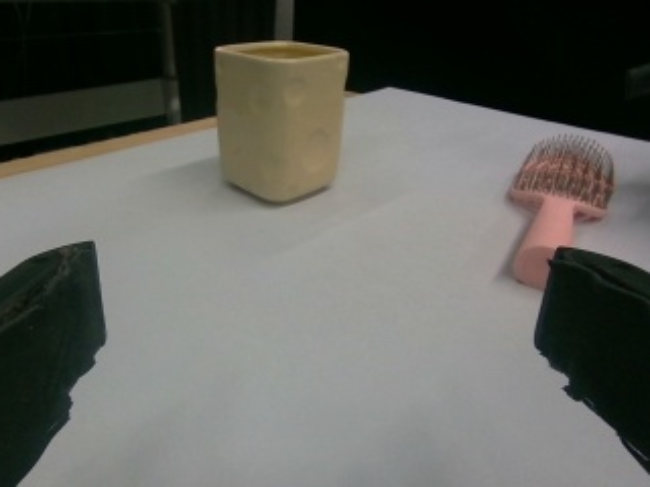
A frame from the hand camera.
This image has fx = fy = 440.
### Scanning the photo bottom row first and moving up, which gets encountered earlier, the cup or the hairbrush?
the hairbrush

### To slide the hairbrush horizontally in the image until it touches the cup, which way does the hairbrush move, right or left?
left

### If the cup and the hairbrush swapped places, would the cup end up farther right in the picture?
yes

